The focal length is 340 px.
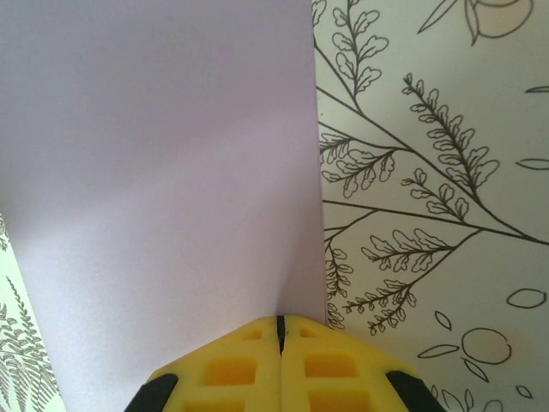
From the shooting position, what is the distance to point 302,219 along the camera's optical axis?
0.082 m

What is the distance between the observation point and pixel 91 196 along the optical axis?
116 millimetres

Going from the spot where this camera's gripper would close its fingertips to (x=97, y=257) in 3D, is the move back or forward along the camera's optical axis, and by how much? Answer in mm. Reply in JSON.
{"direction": "forward", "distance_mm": 33}

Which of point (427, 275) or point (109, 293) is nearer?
point (427, 275)

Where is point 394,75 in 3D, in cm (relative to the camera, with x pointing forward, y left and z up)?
(6.5, -2.3, 2.5)

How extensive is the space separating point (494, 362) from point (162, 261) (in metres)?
0.092

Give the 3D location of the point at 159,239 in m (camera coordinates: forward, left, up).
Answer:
(0.105, 0.037, -0.011)

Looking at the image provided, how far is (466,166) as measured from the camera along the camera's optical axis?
6.4 cm

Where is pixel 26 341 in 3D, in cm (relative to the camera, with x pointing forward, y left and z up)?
(17.7, 13.4, -7.2)

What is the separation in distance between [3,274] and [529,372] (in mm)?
215

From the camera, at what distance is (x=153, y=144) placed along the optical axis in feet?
0.314

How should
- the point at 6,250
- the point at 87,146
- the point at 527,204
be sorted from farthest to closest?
the point at 6,250 → the point at 87,146 → the point at 527,204

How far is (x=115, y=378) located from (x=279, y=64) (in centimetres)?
14.8

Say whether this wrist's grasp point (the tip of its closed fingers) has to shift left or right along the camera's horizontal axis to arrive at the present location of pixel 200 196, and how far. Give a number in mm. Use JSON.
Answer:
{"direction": "left", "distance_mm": 22}

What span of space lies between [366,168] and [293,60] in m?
0.028

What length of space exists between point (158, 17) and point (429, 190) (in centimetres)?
7.7

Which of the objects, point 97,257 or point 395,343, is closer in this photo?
point 395,343

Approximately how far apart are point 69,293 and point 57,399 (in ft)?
0.260

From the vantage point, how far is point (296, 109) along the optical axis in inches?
2.96

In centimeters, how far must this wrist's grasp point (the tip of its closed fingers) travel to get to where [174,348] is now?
4.8

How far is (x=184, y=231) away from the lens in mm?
99

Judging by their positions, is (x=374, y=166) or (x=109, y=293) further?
(x=109, y=293)

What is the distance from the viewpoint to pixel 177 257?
0.104 meters

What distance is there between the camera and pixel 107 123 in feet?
0.335

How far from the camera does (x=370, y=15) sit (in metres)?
0.064

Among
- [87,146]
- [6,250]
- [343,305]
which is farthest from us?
[6,250]

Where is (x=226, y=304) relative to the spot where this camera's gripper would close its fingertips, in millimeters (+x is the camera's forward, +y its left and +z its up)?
(7, 16, 6)
